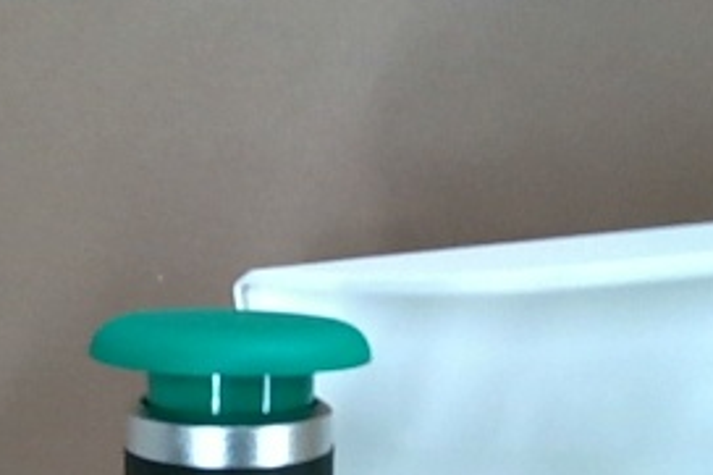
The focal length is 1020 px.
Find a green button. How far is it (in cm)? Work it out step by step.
Pixel: (221, 366)
Edge pixels: (114, 367), (357, 367)
Apparent span = 357 - 114 = 243 px
Actual span ~ 3.5 cm
Distance = focal length * actual span / apparent span = 1020 * 3.5 / 243 = 14.7 cm
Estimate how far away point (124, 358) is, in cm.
14.3
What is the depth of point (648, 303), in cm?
28.5
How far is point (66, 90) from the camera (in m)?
0.369
